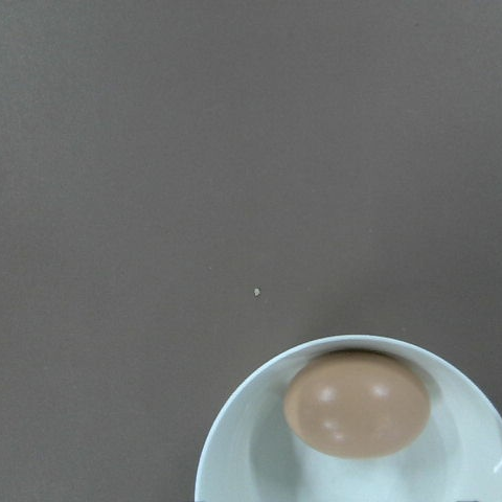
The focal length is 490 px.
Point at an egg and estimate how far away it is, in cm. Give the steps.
Location: (356, 403)
Opposite edges: (283, 404), (429, 404)
Apparent size = 429 - 283 = 146 px
True size ≈ 5.9 cm
Depth = focal length × true size / apparent size = 490 × 5.9 / 146 = 19.8 cm
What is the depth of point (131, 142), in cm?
24.3
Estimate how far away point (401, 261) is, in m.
0.233
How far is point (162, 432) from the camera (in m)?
0.227
